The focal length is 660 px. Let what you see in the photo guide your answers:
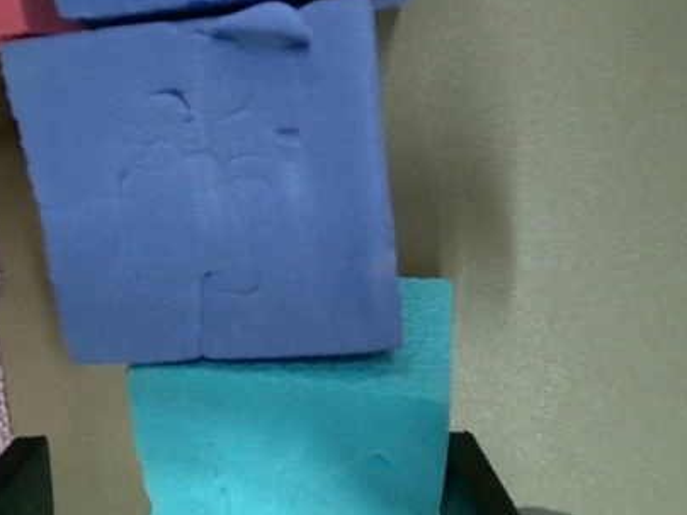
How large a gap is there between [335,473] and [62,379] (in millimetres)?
102

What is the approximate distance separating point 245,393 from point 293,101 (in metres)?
0.052

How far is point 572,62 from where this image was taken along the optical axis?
0.158 metres

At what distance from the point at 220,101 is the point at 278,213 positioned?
0.79 inches

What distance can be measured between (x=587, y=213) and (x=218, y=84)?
107 millimetres

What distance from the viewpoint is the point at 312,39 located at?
0.097 metres

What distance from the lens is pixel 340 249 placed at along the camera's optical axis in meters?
0.108

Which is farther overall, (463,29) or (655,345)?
(655,345)

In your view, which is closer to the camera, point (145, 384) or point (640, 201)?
point (145, 384)

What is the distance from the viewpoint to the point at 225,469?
125 millimetres

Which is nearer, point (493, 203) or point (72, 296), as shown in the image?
point (72, 296)

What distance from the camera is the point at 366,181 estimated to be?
0.342ft

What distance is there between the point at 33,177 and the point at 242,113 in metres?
0.037

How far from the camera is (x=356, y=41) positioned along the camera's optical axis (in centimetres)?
9.7

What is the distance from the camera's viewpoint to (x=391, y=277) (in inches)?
4.34

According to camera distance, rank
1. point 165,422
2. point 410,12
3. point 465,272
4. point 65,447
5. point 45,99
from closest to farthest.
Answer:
1. point 45,99
2. point 165,422
3. point 410,12
4. point 465,272
5. point 65,447

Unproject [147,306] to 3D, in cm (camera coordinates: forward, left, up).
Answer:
(11.2, 3.4, -0.8)

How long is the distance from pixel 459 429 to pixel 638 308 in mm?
57

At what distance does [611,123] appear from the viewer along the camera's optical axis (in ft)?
0.531

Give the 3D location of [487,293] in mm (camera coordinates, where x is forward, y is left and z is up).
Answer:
(176, -37, -9)

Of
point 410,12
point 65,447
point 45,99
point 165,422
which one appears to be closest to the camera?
point 45,99

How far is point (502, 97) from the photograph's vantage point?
16.0 centimetres

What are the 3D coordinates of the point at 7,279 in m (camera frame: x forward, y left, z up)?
(0.177, 0.094, -0.006)
